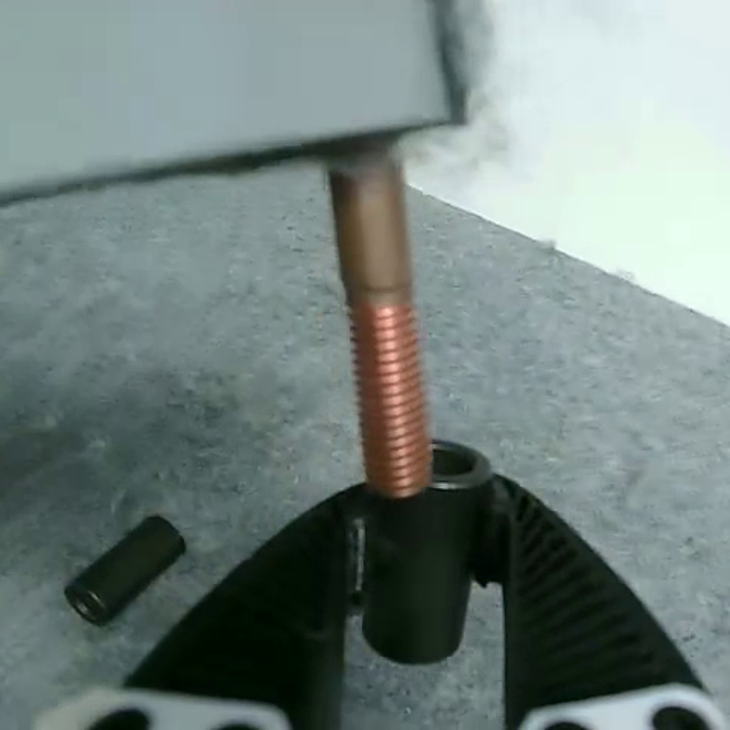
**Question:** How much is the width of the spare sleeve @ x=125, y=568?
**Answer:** 0.017m

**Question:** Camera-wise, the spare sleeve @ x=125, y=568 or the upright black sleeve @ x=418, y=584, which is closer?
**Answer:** The upright black sleeve

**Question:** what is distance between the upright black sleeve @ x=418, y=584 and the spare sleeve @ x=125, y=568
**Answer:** 0.146m

